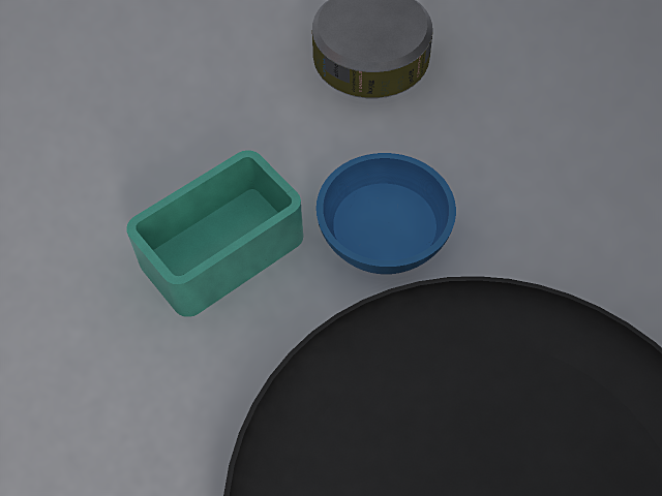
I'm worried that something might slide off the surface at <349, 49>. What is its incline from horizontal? 0°
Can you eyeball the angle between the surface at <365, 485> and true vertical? 90°
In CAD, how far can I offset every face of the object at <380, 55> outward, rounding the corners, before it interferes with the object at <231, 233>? 3.9in
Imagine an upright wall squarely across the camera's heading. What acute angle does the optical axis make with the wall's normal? 57°
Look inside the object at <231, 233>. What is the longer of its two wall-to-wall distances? 3.3in
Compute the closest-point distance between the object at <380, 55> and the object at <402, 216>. 2.5in
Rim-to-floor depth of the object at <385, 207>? 0.7in
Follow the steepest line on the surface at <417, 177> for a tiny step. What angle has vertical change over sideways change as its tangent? 72°
